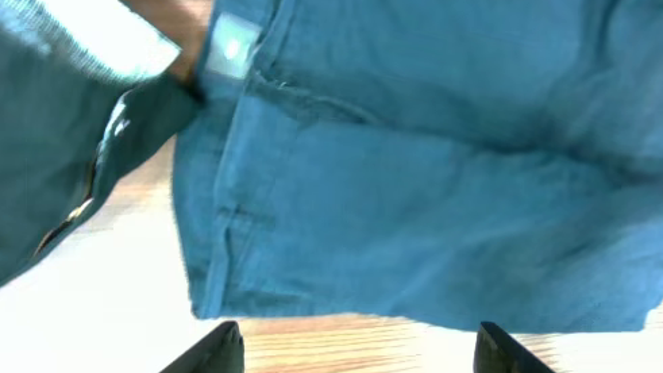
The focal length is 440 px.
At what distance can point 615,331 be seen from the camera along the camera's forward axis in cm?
44.8

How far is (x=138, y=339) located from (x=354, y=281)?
0.18m

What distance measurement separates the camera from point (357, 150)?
13.91 inches

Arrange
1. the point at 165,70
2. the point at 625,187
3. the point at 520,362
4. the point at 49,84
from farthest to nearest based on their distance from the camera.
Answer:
the point at 625,187
the point at 165,70
the point at 49,84
the point at 520,362

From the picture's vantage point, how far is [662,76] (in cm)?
40.4

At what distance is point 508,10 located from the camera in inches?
14.27

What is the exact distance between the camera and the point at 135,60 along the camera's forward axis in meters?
0.26

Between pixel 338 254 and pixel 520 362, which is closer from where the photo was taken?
pixel 520 362

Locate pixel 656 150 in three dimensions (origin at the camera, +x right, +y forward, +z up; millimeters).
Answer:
(330, 419, 36)

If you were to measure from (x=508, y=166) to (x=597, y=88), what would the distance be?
0.385ft

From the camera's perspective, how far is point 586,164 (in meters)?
0.40

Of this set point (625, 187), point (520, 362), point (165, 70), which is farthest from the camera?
point (625, 187)

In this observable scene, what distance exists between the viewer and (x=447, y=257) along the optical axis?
15.32 inches

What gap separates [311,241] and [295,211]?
2.8 centimetres

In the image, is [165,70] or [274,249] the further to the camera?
[274,249]

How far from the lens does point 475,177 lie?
0.38 meters

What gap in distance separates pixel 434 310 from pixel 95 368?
0.947 feet

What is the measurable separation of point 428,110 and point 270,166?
139 mm

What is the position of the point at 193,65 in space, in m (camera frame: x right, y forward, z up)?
(-0.100, 0.327, 0.088)

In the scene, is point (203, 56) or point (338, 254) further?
point (338, 254)

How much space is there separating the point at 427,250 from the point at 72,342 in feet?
0.97

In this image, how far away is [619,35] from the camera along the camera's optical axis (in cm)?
38.7

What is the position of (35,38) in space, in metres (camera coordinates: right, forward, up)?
(-0.145, 0.225, 0.073)
